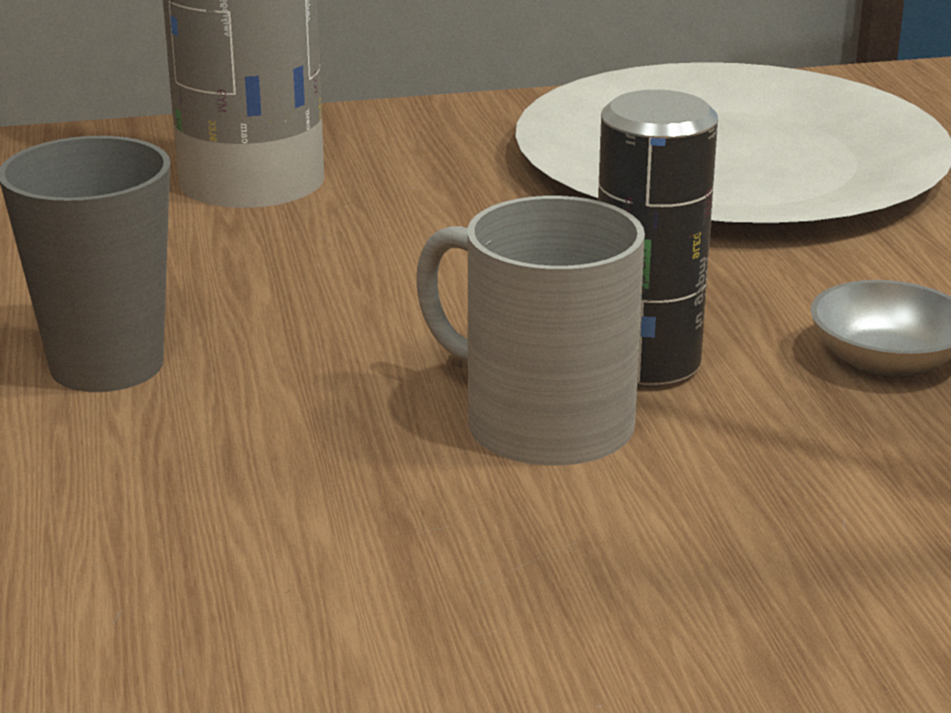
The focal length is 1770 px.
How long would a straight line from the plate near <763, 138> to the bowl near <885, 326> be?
Straight-line distance, the plate near <763, 138> to the bowl near <885, 326>: 26 centimeters.
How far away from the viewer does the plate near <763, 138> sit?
Along the camera's viewing axis, the plate near <763, 138> is 112 centimeters out.
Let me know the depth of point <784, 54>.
Point <784, 54> lies at roughly 339 centimeters from the camera.
